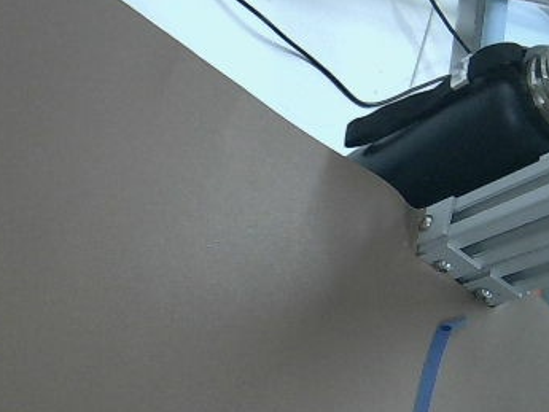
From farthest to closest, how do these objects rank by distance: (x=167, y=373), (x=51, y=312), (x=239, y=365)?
(x=239, y=365), (x=167, y=373), (x=51, y=312)

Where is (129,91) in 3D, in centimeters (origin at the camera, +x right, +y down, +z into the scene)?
(-6.9, -5.5, 35.5)

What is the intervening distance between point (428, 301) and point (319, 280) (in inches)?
2.97

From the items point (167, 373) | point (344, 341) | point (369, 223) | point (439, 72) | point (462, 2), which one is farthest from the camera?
point (462, 2)

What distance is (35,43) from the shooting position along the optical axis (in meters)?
0.335

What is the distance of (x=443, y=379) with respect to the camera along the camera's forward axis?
0.408 metres

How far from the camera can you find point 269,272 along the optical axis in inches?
14.39

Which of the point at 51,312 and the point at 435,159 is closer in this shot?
the point at 51,312

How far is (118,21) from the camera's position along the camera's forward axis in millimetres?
365

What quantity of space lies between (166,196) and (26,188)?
0.219ft

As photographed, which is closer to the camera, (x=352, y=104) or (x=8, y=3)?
(x=8, y=3)

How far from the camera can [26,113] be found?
320mm

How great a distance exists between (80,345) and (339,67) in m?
0.376

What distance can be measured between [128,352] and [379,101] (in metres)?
0.372

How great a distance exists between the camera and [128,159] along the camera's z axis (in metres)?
0.342

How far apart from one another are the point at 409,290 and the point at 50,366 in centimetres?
20.9

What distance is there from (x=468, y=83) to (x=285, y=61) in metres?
0.198

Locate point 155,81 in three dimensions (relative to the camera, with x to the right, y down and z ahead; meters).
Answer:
(-0.059, -0.061, 0.365)

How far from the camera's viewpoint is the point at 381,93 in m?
0.625

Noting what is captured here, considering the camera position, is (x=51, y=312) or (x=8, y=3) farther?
(x=8, y=3)

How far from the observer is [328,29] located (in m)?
0.615

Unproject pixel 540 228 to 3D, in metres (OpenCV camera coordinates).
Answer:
(0.130, 0.012, 0.378)

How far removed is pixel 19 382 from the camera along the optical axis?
278 millimetres
